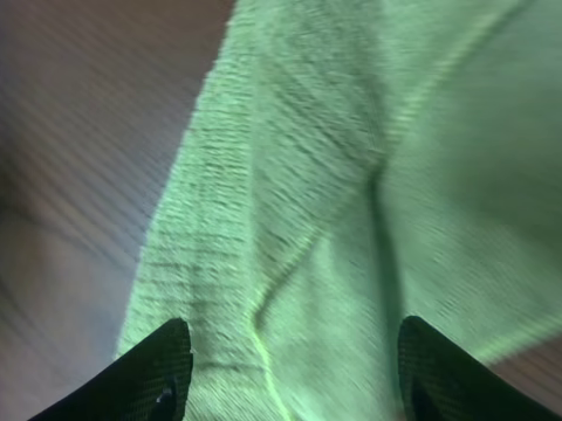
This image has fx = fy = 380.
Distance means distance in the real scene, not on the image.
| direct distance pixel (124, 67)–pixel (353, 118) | 10.7 centimetres |
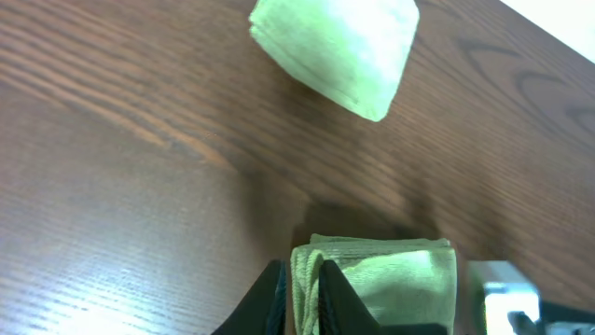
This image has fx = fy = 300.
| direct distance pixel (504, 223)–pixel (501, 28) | 25.8 centimetres |
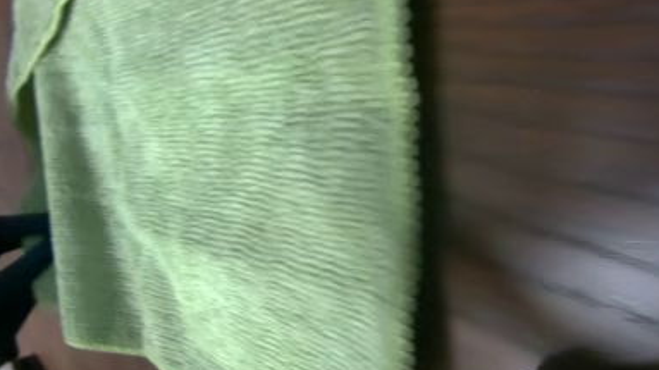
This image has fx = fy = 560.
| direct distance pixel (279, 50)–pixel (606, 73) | 7.3 centimetres |
